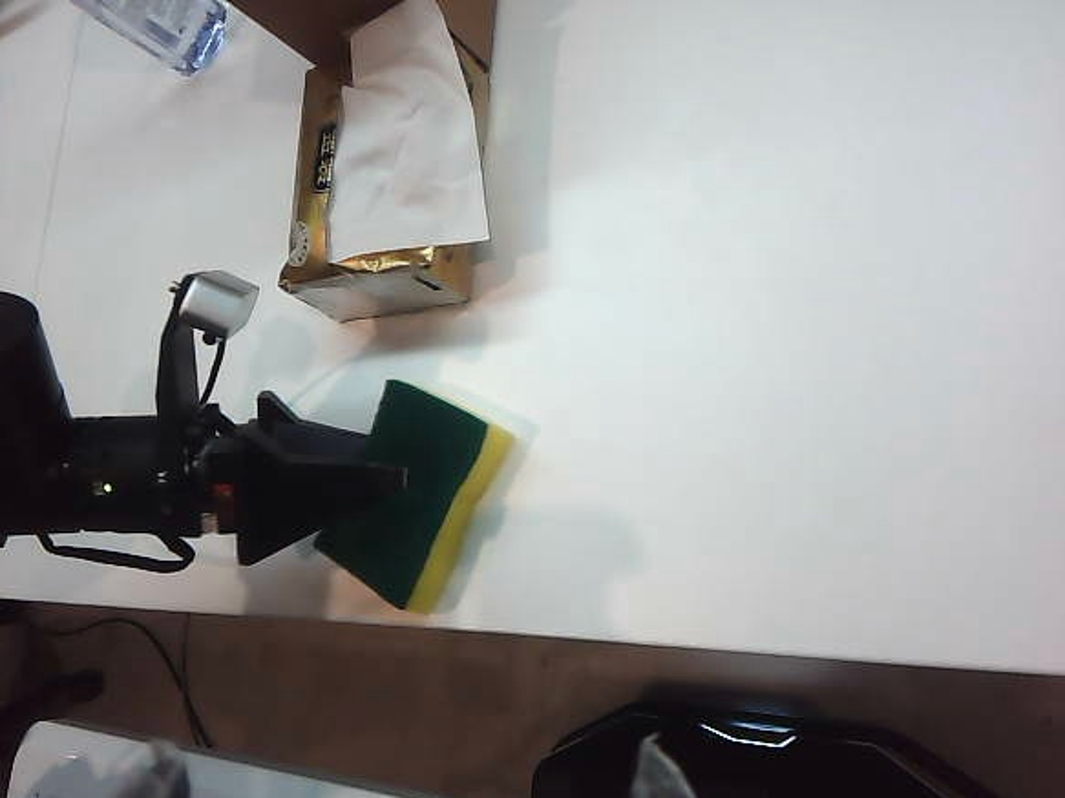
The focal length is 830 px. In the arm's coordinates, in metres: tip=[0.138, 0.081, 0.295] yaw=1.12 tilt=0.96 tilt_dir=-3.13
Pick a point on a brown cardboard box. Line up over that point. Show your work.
Brown cardboard box: pixel (375, 283)
Where the gripper would land: (987, 690)
Offset right in the image: about -0.215 m
Offset up in the image: about 0.207 m
Image right, in the arm's axes = (cos(yaw), sin(yaw)) = (cos(1.12), sin(1.12)) = (0.436, 0.900)
Image up, in the arm's axes = (-sin(yaw), cos(yaw)) = (-0.900, 0.436)
Move = offset right * image right + offset up * image up = -0.215 * (0.436, 0.900) + 0.207 * (-0.900, 0.436) = (-0.280, -0.103) m
Goal = tip + move = (0.138, 0.081) + (-0.280, -0.103) = (-0.142, -0.022) m
Length of the move = sqrt((-0.280)^2 + (-0.103)^2) = 0.298 m
Lined up already (within 0.02 m)? 0.298 >= 0.02, so no
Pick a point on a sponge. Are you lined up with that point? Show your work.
Sponge: pixel (402, 546)
Where the gripper would land: (987, 690)
Offset right in the image: about -0.203 m
Offset up in the image: about 0.067 m
Image right, in the arm's axes = (cos(yaw), sin(yaw)) = (cos(1.12), sin(1.12)) = (0.436, 0.900)
Image up, in the arm's axes = (-sin(yaw), cos(yaw)) = (-0.900, 0.436)
Move = offset right * image right + offset up * image up = -0.203 * (0.436, 0.900) + 0.067 * (-0.900, 0.436) = (-0.149, -0.153) m
Goal = tip + move = (0.138, 0.081) + (-0.149, -0.153) = (-0.011, -0.072) m
Length of the move = sqrt((-0.149)^2 + (-0.153)^2) = 0.214 m
Lined up (within 0.02 m)? 0.214 >= 0.02, so no
